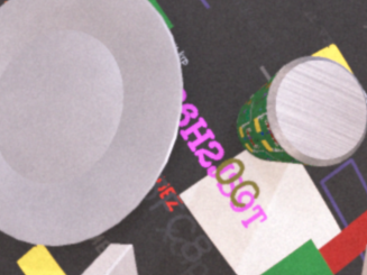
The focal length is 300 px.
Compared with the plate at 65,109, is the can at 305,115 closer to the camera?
yes
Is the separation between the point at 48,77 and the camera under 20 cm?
no
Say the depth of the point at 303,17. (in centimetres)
roughly 28.0 cm
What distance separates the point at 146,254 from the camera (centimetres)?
roughly 27.2 cm
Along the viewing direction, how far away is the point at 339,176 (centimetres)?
roughly 26.9 cm
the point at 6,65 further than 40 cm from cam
no
